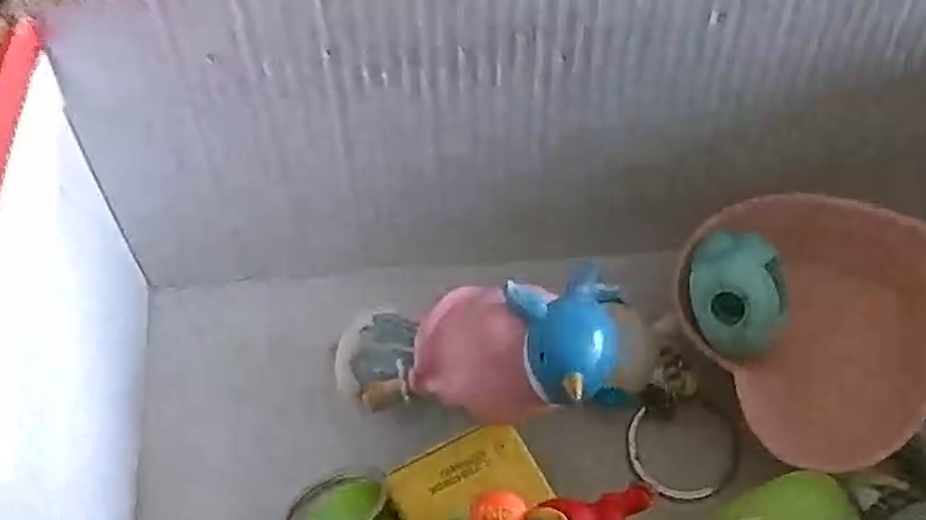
Prompt: Would the teal egg-shaped toy be narrow enough to fit between fingers spread 1 cm apart?
Response: no

Prompt: Centring the teal egg-shaped toy horizontally in the frame: does it need to travel right or left?
Response: left

